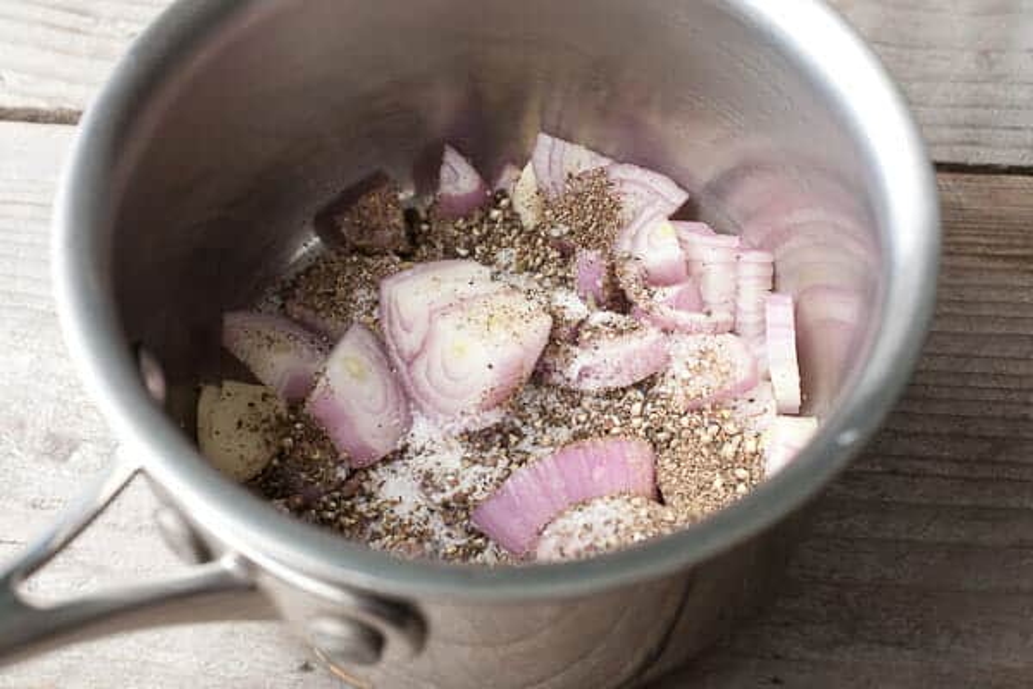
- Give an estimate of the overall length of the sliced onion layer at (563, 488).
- Approx. 1.5 in
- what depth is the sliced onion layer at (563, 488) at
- Approx. 14.4 in
